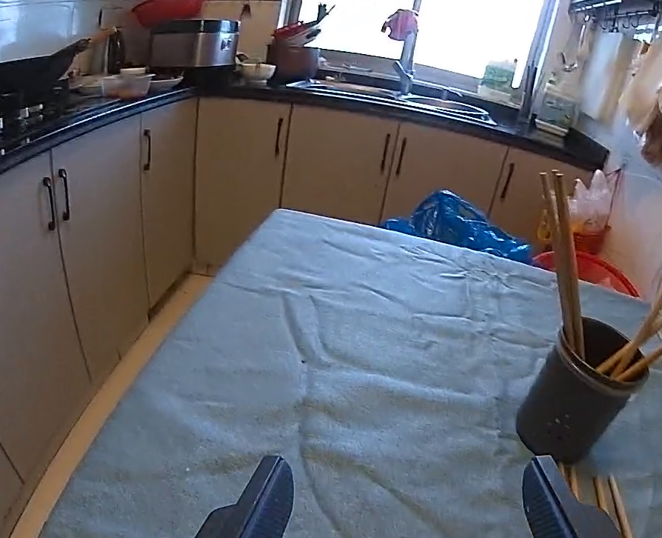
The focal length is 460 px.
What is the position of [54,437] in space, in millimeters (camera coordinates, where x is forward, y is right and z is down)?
(1013, -776, 407)

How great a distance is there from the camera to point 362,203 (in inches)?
63.11

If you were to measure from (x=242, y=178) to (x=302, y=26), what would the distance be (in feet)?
2.245

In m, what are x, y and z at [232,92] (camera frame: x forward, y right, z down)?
(1.518, -0.366, -0.633)

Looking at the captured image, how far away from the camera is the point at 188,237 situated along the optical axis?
1764 mm

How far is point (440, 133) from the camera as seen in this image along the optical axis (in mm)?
1441

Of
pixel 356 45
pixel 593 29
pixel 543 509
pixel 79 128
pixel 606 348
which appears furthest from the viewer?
pixel 356 45

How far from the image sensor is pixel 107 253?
1.212 m

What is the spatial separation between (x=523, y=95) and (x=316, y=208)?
1.061 m

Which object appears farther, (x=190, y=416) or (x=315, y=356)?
(x=315, y=356)

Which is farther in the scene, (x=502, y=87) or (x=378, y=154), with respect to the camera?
(x=502, y=87)

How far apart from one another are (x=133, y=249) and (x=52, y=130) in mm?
544

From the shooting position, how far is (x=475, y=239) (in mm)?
873

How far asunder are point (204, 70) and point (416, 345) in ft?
4.773

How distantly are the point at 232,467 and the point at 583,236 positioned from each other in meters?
1.264

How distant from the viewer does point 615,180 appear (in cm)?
122.6

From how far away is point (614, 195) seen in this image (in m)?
1.225

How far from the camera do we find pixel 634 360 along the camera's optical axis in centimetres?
30.2

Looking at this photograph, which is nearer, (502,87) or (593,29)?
(593,29)

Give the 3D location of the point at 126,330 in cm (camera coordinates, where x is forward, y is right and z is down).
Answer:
(140.3, -68.6, 17.8)

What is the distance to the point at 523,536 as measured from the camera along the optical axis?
0.834ft

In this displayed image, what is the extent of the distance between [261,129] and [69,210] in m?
0.760

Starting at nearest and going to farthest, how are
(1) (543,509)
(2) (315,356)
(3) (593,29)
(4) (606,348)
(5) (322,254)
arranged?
(1) (543,509)
(4) (606,348)
(2) (315,356)
(5) (322,254)
(3) (593,29)
